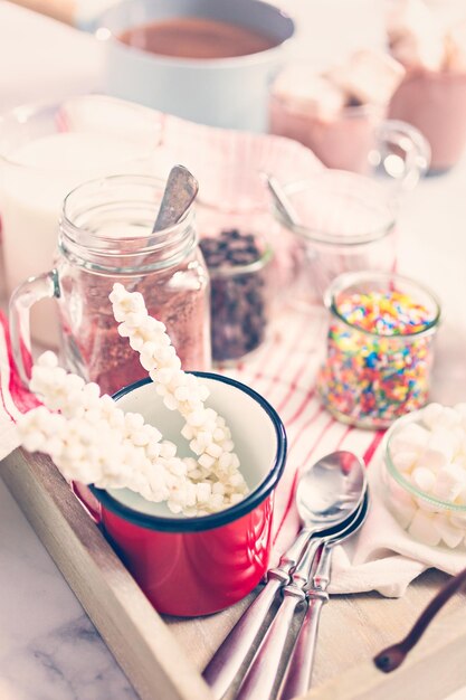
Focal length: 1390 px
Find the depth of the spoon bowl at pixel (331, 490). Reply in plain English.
Estimated at 63.9 centimeters.
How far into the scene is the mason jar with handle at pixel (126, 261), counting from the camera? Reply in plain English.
I'd estimate 62.7 centimeters.
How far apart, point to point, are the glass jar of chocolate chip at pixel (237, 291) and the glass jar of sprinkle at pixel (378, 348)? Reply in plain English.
About 8.7 centimeters.
